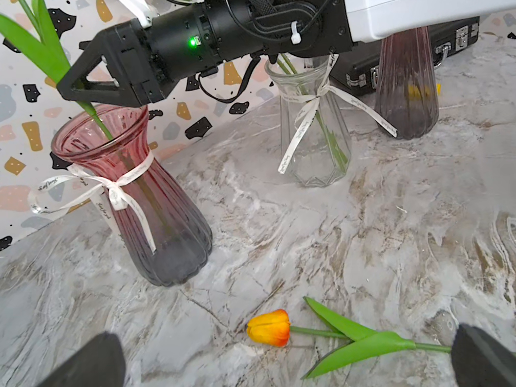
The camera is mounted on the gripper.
the pink-red ribbed vase located at [147, 202] lateral side: left
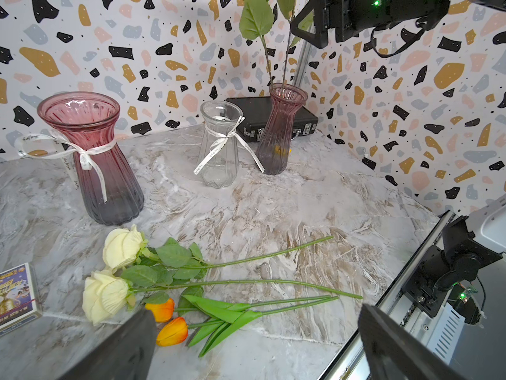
the ribbed pink-red vase located at [89, 157] lateral side: left
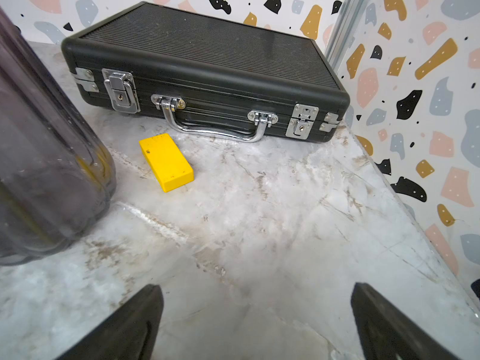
the purple-brown vase located at [21, 140] lateral side: left
